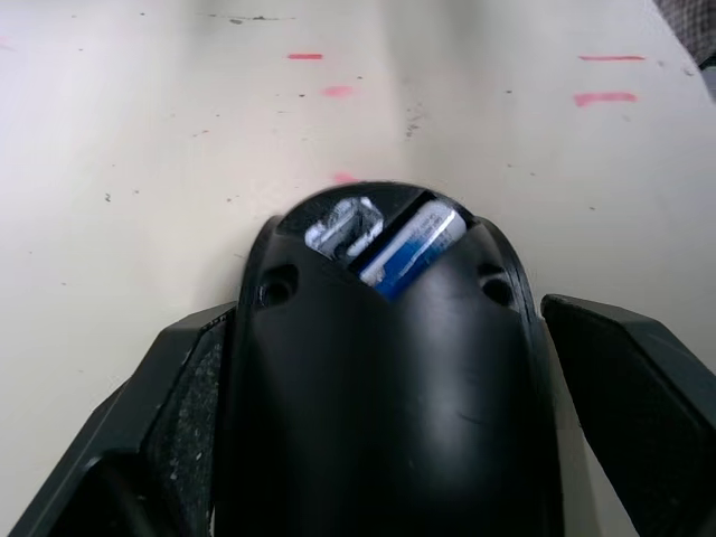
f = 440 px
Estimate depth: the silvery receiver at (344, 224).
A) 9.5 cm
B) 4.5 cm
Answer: A) 9.5 cm
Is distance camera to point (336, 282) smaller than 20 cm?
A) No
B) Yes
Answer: B) Yes
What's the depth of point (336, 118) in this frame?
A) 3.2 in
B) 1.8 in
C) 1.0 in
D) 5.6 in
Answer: D) 5.6 in
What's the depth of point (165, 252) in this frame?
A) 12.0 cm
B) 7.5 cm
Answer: A) 12.0 cm
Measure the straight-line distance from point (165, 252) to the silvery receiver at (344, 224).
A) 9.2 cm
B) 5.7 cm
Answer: B) 5.7 cm
